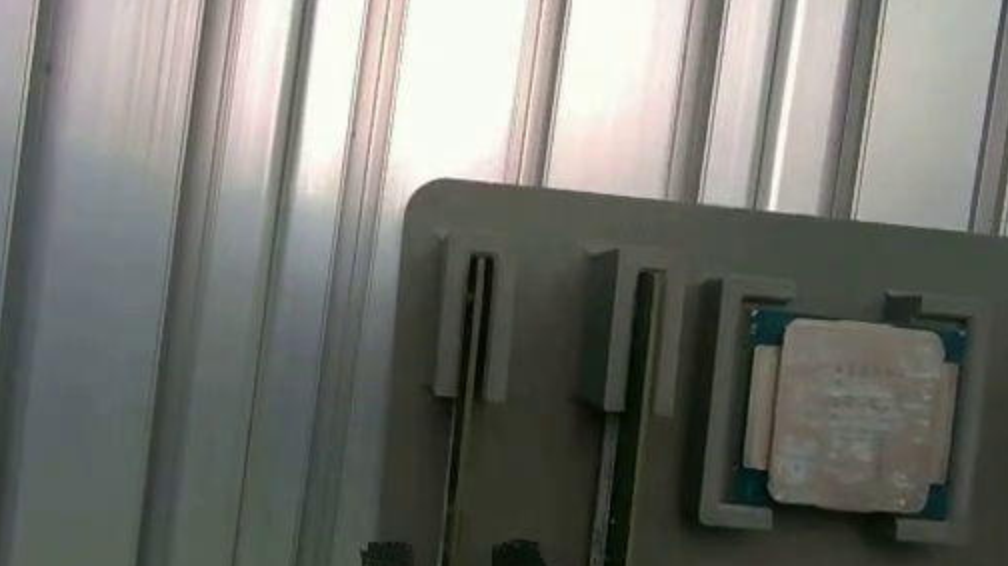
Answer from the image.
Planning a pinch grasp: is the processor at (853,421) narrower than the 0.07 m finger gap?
Yes.
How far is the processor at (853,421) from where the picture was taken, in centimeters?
Roughly 17.9 cm.
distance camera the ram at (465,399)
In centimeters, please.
Roughly 16.9 cm.
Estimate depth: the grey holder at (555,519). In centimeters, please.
Roughly 18.9 cm.
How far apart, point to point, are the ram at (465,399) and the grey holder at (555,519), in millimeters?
Roughly 44 mm.
